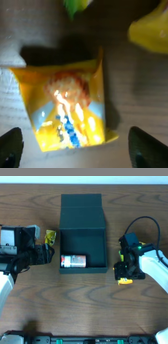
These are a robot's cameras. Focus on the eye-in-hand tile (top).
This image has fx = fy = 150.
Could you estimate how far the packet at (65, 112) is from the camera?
Measured from the camera, the packet at (65, 112) is 0.09 m away.

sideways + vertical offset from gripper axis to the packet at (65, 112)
Aiming the tool tip at the packet at (65, 112) without moving forward requires 0.00 m left and 0.02 m up.

